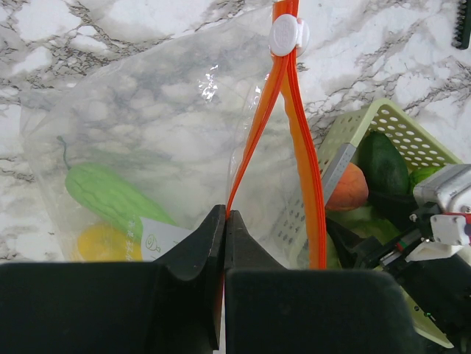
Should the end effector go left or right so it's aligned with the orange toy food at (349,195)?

right

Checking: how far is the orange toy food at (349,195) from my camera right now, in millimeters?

332

